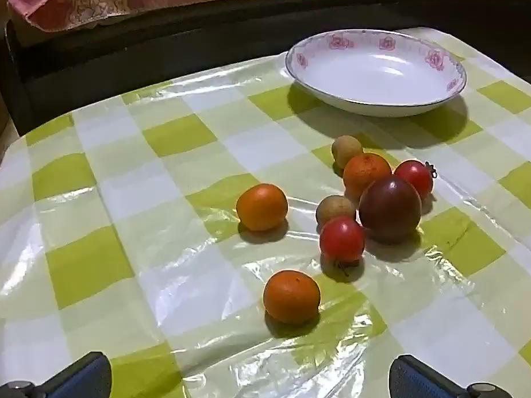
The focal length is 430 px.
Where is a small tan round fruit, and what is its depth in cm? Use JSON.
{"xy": [334, 205], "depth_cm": 26.5}
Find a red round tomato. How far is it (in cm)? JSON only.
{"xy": [341, 236], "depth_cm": 24.6}
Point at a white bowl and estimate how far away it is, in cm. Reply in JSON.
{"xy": [369, 73], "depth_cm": 41.3}
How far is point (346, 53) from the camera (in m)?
0.43
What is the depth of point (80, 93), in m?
0.42
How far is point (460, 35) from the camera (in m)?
0.52
